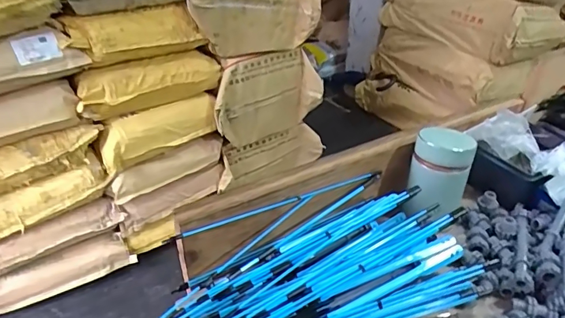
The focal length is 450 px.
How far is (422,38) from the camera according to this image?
2.048 metres

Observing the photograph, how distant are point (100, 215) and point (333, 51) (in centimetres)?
185.7

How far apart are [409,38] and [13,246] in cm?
177.9

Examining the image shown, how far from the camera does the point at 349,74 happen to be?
2347 millimetres

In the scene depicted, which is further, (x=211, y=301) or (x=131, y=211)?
(x=131, y=211)

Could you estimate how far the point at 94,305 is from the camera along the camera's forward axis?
1.371 metres

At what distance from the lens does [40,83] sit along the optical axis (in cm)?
109.5

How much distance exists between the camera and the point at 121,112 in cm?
132.0

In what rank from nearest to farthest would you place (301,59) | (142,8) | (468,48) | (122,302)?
(142,8), (122,302), (301,59), (468,48)

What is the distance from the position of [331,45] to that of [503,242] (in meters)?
2.424

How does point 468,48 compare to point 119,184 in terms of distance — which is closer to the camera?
point 119,184

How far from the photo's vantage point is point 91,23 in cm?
113.2

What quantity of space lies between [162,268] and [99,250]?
0.204m

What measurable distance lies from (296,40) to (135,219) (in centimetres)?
77.8

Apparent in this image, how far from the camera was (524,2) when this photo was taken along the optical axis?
1694 mm

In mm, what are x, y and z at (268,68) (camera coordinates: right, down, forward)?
(-46, -308, 1518)

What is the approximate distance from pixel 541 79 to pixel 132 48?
38.96 inches

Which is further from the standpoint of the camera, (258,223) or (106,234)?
(106,234)

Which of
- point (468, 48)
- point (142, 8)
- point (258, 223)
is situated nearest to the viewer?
point (258, 223)

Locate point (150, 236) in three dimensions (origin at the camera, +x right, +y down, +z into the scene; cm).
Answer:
(-43.5, 25.6, 147.9)

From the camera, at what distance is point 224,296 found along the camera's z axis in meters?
0.396

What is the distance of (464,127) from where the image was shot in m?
0.587

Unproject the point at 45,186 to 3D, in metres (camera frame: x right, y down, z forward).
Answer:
(-0.655, 0.077, 1.236)
